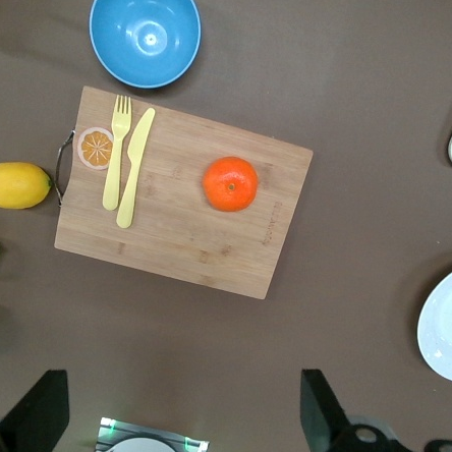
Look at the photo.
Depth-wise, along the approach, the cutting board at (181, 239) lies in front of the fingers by 43cm.
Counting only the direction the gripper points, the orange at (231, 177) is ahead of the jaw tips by 35cm.
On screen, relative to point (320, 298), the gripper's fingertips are lower.
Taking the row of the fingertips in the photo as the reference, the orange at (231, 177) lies above it.
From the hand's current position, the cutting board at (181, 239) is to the left.
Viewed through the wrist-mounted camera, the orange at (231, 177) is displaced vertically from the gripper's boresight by 10cm up.
